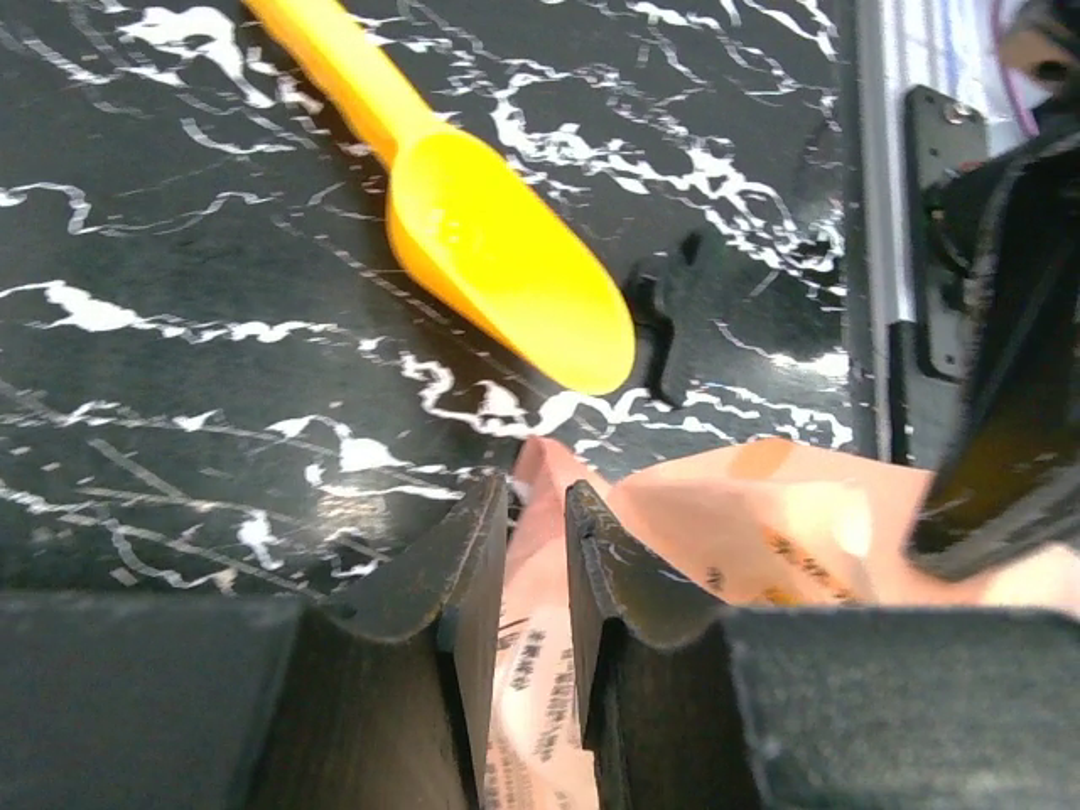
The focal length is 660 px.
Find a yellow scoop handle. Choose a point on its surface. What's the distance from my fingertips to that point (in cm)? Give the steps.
Where the fingertips would meet: at (534, 496), depth ≈ 14.9 cm
Yellow scoop handle: at (383, 113), depth ≈ 25.0 cm
Ahead = object depth - fingertip depth = 25.0 - 14.9 = 10.1 cm
Right of the fingertips ≈ -5.9 cm
Down from the fingertips ≈ -13.3 cm
Total distance = √(ahead² + right² + down²) = √(10.1² + (-5.9)² + (-13.3)²) = 17.7 cm
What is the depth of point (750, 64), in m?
0.39
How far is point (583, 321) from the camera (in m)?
0.26
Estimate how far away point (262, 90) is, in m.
0.28
